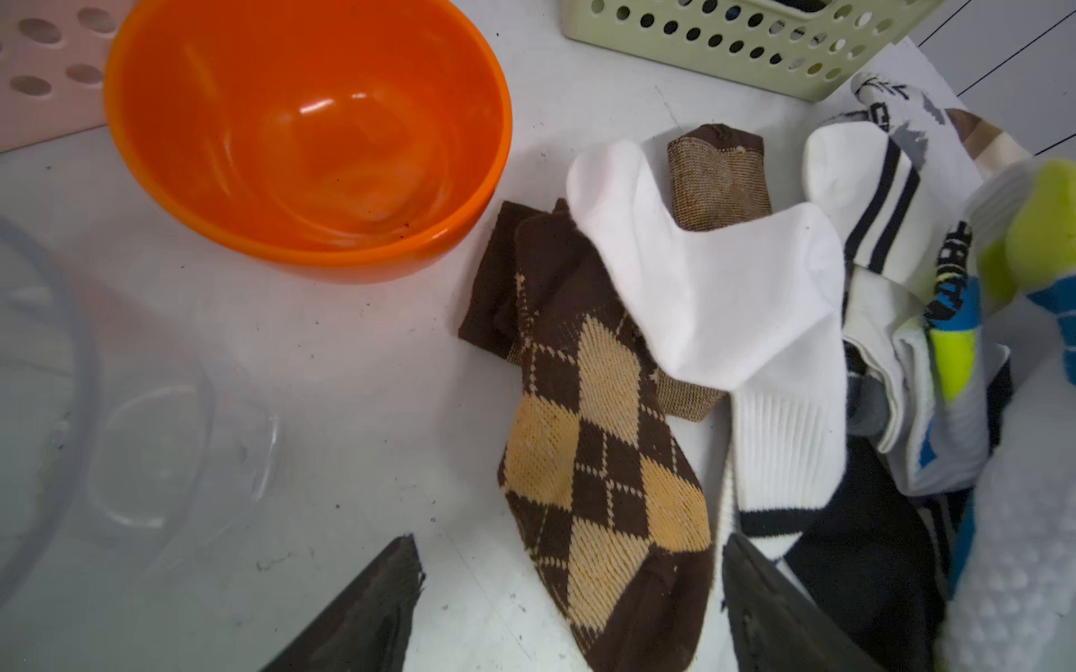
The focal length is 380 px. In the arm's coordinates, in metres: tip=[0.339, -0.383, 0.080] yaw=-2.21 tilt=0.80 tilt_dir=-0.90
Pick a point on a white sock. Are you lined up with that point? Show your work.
White sock: at (730, 297)
Where the gripper would land if it went straight down: (534, 532)
Gap right in the picture ~ 0.074 m
Gap up in the picture ~ 0.076 m
Picture right, in the arm's axes = (cos(yaw), sin(yaw)) = (cos(-2.21), sin(-2.21)) = (-0.597, -0.803)
Picture up, in the arm's axes = (-sin(yaw), cos(yaw)) = (0.803, -0.597)
Move = gap right * picture right + gap up * picture up = 0.074 * (-0.597, -0.803) + 0.076 * (0.803, -0.597) = (0.017, -0.105) m
New position = tip + move = (0.339, -0.383) + (0.017, -0.105) = (0.356, -0.488) m
Length of the move = sqrt(0.017**2 + (-0.105)**2) = 0.106 m
Lined up (within 0.02 m)? 0.106 >= 0.02, so no
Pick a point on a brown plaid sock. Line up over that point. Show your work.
Brown plaid sock: at (599, 484)
Where the gripper would land if it went straight down: (534, 532)
Gap right in the picture ~ 0.025 m
Gap up in the picture ~ 0.012 m
Picture right, in the arm's axes = (cos(yaw), sin(yaw)) = (cos(-2.21), sin(-2.21)) = (-0.597, -0.803)
Picture up, in the arm's axes = (-sin(yaw), cos(yaw)) = (0.803, -0.597)
Move = gap right * picture right + gap up * picture up = 0.025 * (-0.597, -0.803) + 0.012 * (0.803, -0.597) = (-0.005, -0.027) m
New position = tip + move = (0.339, -0.383) + (-0.005, -0.027) = (0.334, -0.410) m
Length of the move = sqrt((-0.005)**2 + (-0.027)**2) = 0.027 m
Lined up already (within 0.02 m)? 0.027 >= 0.02, so no
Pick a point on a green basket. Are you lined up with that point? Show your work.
Green basket: at (775, 47)
Where the gripper would land if it went straight down: (534, 532)
Gap right in the picture ~ 0.144 m
Gap up in the picture ~ 0.240 m
Picture right, in the arm's axes = (cos(yaw), sin(yaw)) = (cos(-2.21), sin(-2.21)) = (-0.597, -0.803)
Picture up, in the arm's axes = (-sin(yaw), cos(yaw)) = (0.803, -0.597)
Move = gap right * picture right + gap up * picture up = 0.144 * (-0.597, -0.803) + 0.240 * (0.803, -0.597) = (0.107, -0.259) m
New position = tip + move = (0.339, -0.383) + (0.107, -0.259) = (0.446, -0.642) m
Length of the move = sqrt(0.107**2 + (-0.259)**2) = 0.280 m
Lined up (within 0.02 m)? 0.280 >= 0.02, so no
